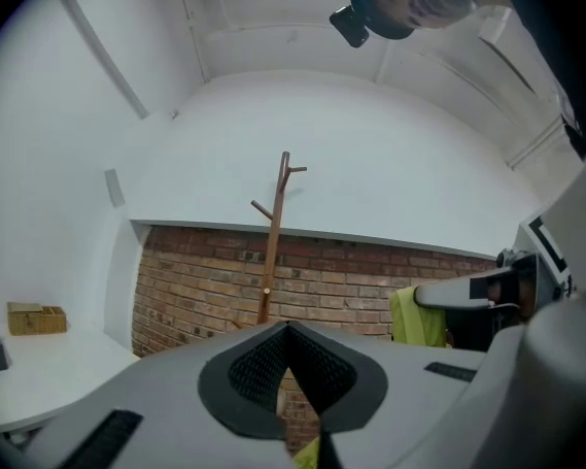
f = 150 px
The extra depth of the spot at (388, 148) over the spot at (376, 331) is 14.3 cm.
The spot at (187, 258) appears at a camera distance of 73.6 cm.
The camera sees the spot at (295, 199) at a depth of 66.1 cm.
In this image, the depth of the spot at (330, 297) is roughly 67.3 cm.
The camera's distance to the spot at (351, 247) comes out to 74.8 cm.
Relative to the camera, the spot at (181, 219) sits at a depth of 64.5 cm.
